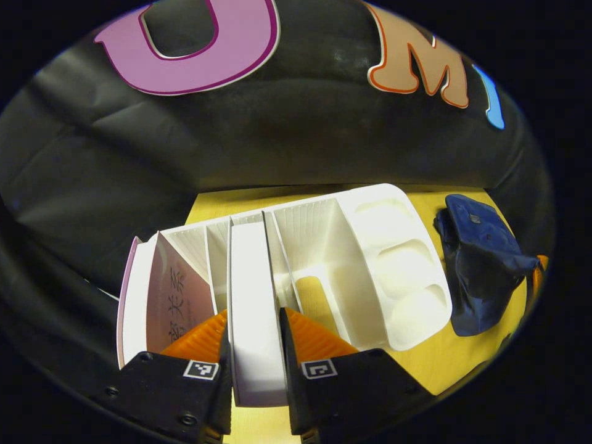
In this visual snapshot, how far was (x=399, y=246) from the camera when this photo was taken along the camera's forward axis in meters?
0.212

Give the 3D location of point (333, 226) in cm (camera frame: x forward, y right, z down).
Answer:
(26.3, 5.1, 0.6)

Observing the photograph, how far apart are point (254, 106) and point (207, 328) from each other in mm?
304

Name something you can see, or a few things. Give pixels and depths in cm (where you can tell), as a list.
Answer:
- pinkish cover (172,296): 12.5 cm
- white book (253,308): 11.1 cm
- white bookshelf (388,259): 20.5 cm
- schoolbag (475,265)

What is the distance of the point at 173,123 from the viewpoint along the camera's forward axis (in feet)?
0.774

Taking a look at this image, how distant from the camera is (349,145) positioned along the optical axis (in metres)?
0.326

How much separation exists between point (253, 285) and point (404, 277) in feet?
0.539

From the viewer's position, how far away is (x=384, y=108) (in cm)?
25.3

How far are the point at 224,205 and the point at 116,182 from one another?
0.866ft

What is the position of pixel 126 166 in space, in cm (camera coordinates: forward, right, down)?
(26.9, -32.8, -13.1)

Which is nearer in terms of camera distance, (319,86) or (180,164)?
(319,86)

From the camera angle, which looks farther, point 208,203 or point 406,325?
point 208,203

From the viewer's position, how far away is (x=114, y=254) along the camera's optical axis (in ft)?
1.094

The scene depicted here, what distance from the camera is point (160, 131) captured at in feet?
0.784

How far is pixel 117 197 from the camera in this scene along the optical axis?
0.949ft

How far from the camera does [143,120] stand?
20.8cm

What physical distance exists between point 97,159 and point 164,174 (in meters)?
0.160

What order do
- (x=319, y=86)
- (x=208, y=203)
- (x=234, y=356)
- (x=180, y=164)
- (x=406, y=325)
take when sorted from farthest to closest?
(x=208, y=203) → (x=180, y=164) → (x=319, y=86) → (x=406, y=325) → (x=234, y=356)
